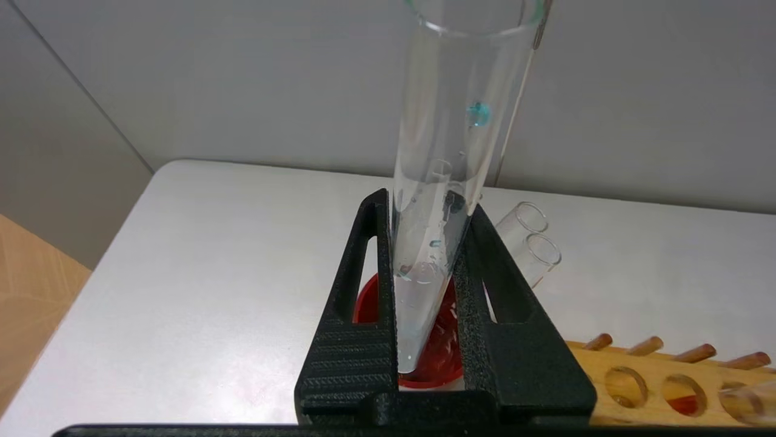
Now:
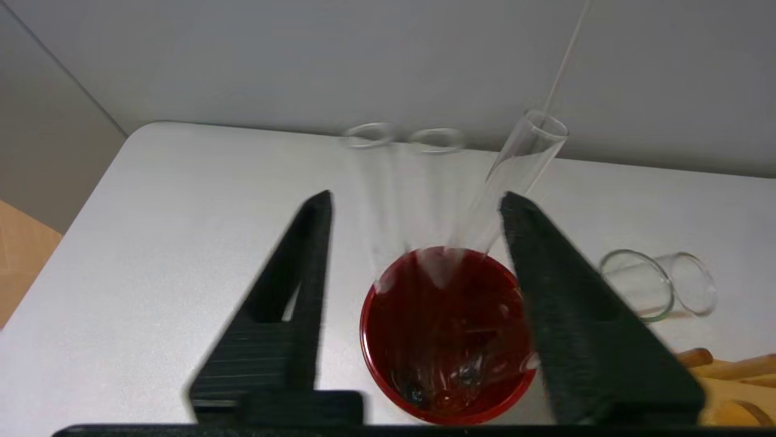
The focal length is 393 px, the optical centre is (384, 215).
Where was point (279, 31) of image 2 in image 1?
[291, 93]
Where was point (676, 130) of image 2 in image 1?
[609, 169]
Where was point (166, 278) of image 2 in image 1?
[194, 292]
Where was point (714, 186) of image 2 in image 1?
[643, 213]
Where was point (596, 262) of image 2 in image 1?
[547, 276]
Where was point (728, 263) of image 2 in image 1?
[650, 275]
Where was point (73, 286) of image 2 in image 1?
[116, 300]
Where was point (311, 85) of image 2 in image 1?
[315, 133]
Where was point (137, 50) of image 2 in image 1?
[173, 105]
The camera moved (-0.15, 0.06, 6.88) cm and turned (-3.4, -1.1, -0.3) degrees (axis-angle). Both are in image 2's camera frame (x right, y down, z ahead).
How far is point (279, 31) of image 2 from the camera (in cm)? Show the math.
Match in image 1: (291, 93)
Lens distortion: small
Corrected for the turn = (291, 93) rotated by (3.4, 1.1, 0.3) degrees = (298, 67)
Parallax in y = 67 - 31 = 36 px
Pixels from centre = 67 - 215 = -148 px
Depth = (focal length × move down - pixels from centre × move ahead) / parallax = (393 × 0.06 - (-148) × 6.88) / 36 = (23.58 - (-1018.24)) / 36 = 1041.82 / 36 = 28.9 cm
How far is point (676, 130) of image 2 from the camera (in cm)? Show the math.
Match in image 1: (609, 169)
Lens distortion: small
Corrected for the turn = (609, 169) rotated by (3.4, 1.1, 0.3) degrees = (621, 146)
Parallax in x = 621 - 676 = -55 px
Pixels from centre = 621 - 384 = 237 px
Depth = (focal length × move right - pixels from centre × move ahead) / parallax = (393 × (-0.15) - 237 × 6.88) / (-55) = (-58.95 - 1630.56) / (-55) = -1689.51 / (-55) = 30.7 cm
